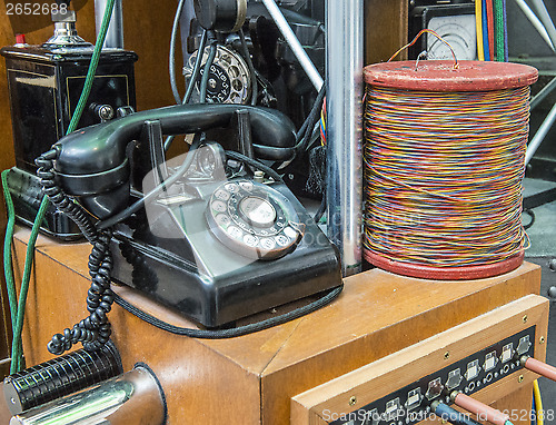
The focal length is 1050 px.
The coiled telephone cord at (98, 269) and the black rotary telephone at (198, 211) sit about 109 mm from each other.
The coiled telephone cord at (98, 269) lies at roughly 935 mm from the camera.
Relative to the camera, the black rotary telephone at (198, 211) sits at a depth of 907 mm.
Between the spool of colorful wire at (446, 166) and the spot at (35, 107), the distance is 457 mm.
Seen from the camera, the spool of colorful wire lies at a depth of 940 mm.
